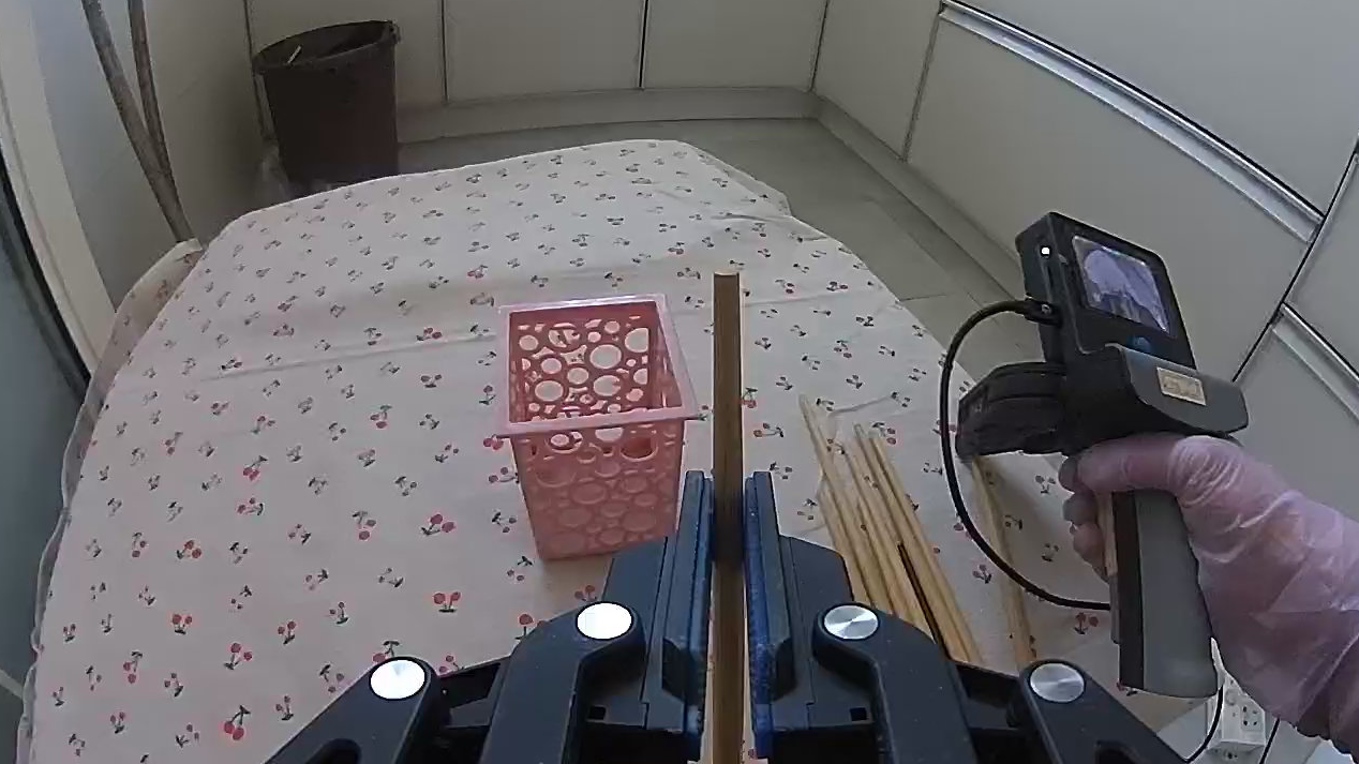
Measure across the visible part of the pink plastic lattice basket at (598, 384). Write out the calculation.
Real span ≈ 6.9 cm
Edges: (503, 435), (685, 421)
Apparent span = √((685 - 503)² + (435 - 421)²) = 183 px
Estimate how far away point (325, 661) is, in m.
0.23
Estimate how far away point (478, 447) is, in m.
0.34
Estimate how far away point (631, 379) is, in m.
0.32
